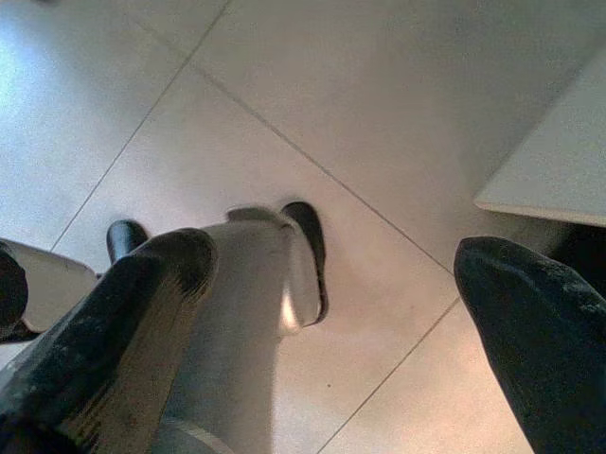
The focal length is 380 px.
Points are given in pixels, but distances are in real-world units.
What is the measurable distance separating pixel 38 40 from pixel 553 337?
0.77 meters

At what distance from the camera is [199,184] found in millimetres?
613

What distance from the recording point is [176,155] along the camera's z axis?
612mm

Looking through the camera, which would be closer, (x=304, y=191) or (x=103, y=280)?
(x=103, y=280)

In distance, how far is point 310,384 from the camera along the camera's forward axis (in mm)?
634

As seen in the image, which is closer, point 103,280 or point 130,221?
point 103,280

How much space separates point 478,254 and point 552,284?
0.86 inches

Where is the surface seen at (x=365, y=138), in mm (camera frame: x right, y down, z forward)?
(95, -132, 600)

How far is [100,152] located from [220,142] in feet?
0.64

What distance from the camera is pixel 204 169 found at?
61.1 cm

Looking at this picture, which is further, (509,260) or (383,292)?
(383,292)

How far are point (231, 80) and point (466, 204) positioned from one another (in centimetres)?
41.6

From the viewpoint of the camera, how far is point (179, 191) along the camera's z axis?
61.6 cm

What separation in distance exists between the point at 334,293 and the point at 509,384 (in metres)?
0.55

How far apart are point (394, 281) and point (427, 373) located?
0.555ft

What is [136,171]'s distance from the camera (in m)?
0.62

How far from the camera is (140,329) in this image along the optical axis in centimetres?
6.3

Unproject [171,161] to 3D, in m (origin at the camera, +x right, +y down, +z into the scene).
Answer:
(-0.209, -0.099, 0.613)

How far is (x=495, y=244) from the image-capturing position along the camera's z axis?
0.286 feet

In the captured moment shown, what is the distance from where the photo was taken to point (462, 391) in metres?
0.64

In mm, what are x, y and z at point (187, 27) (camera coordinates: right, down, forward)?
(-177, -300, 590)
